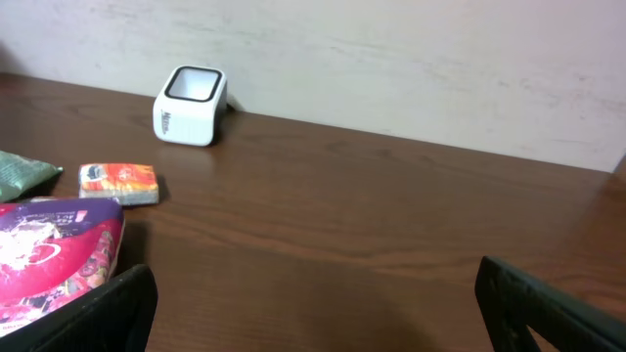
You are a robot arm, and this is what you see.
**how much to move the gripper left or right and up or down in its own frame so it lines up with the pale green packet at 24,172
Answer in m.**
Left: 0.294 m, down: 0.061 m.

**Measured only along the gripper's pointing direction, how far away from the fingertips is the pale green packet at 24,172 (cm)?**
22.0 cm.

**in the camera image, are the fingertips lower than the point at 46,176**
Yes.

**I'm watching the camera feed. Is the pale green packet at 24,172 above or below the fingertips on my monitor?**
Above.

